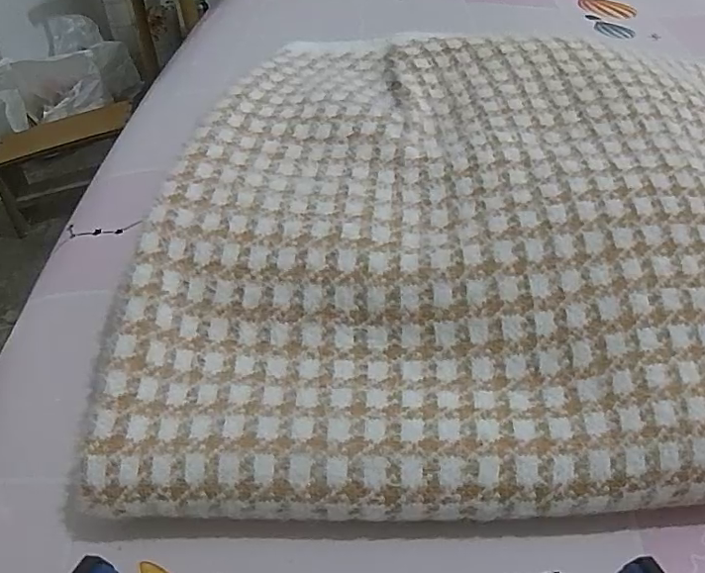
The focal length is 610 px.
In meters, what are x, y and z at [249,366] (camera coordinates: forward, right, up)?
(0.188, -0.033, -0.025)

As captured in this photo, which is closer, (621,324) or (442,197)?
(621,324)

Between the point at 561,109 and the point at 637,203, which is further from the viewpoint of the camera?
the point at 561,109

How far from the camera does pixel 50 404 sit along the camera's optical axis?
222 mm

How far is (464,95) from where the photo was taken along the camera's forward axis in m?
0.28

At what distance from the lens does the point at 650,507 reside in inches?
6.25

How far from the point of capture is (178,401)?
179 mm

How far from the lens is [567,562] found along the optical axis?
0.520 ft

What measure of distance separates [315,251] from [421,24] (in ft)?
1.15

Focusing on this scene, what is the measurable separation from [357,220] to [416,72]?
118 mm

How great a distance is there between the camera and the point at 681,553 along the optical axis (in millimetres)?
154

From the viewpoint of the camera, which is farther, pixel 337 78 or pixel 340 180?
pixel 337 78

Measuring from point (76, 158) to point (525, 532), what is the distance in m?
1.12

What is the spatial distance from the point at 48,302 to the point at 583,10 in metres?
0.53

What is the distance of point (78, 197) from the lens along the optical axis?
1.09m

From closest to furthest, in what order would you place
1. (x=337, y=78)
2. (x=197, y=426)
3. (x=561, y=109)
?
(x=197, y=426), (x=561, y=109), (x=337, y=78)

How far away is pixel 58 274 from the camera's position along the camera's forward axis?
0.28 meters

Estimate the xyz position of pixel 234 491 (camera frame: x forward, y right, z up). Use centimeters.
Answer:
(16.5, -3.4, -5.8)

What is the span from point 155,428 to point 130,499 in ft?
0.08

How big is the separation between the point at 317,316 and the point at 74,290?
0.446 feet

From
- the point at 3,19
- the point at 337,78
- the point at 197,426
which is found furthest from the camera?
the point at 3,19

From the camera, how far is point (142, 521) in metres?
0.18

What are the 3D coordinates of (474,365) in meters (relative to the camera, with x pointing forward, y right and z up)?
(0.190, 0.039, -0.025)
